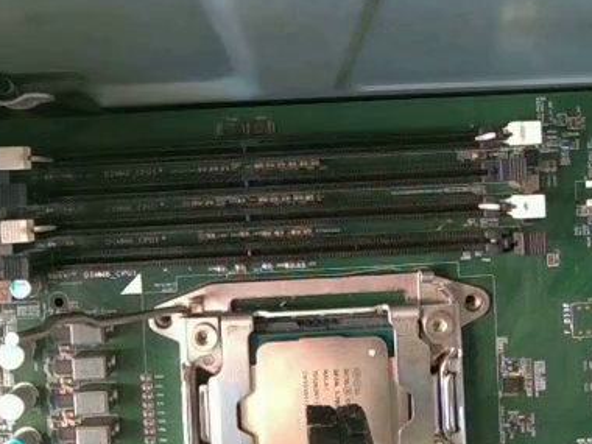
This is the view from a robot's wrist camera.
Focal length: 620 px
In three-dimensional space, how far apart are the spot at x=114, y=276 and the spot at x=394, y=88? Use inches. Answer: Roughly 4.0 inches.
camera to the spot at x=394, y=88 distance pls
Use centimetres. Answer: It's 17.9 centimetres away.
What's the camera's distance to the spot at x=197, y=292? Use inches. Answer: Its depth is about 7.4 inches.
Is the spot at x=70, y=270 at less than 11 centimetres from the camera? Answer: No.
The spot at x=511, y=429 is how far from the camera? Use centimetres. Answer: That's 19.0 centimetres.
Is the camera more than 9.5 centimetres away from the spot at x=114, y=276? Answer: Yes.
